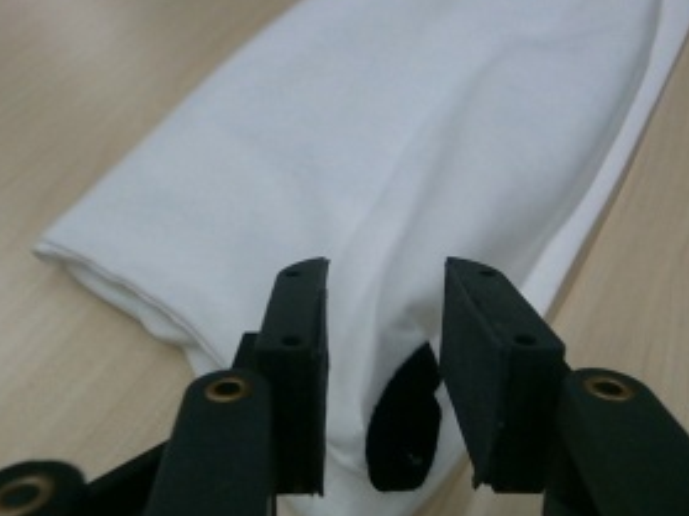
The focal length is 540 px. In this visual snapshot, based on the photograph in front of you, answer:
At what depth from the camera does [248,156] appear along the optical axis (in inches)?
8.43

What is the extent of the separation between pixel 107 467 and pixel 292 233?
9.3 cm

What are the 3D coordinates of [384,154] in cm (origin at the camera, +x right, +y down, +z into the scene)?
(1.5, -4.0, 20.8)

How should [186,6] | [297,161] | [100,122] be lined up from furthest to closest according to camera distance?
1. [186,6]
2. [100,122]
3. [297,161]

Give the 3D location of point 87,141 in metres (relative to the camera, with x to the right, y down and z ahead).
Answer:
(-0.129, -0.058, 0.268)

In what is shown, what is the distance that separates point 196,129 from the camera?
0.230 meters

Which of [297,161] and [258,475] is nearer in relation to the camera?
[258,475]

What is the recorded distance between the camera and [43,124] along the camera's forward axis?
0.950 ft

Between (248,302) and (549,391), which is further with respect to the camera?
(248,302)

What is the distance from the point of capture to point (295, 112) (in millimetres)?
230

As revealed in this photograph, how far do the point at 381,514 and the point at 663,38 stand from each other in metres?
0.236

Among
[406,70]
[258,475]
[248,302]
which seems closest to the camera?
[258,475]

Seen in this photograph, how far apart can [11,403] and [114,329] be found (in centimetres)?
4.0

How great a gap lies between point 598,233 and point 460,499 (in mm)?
100

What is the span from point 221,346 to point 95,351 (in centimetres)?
5.2

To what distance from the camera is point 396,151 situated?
0.208 meters

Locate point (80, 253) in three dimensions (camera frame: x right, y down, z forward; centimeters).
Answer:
(-9.7, -0.2, 19.5)

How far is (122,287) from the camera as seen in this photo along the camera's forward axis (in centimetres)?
19.2

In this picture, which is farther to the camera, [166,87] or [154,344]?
[166,87]

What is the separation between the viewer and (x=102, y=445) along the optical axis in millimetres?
160

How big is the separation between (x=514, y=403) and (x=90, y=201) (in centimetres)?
19.1

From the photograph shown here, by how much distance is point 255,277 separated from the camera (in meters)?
0.181

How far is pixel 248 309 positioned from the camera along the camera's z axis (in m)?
0.172
